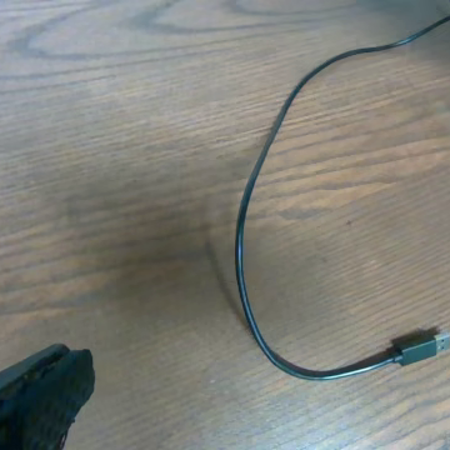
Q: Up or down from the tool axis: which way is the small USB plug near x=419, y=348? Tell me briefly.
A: Go down.
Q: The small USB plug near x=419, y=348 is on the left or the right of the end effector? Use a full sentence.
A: To center on the small USB plug near x=419, y=348, the arm must translate right.
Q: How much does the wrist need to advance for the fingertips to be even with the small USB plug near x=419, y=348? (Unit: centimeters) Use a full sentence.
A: The approach depth from the fingertips to the small USB plug near x=419, y=348 is about 14.8 centimetres.
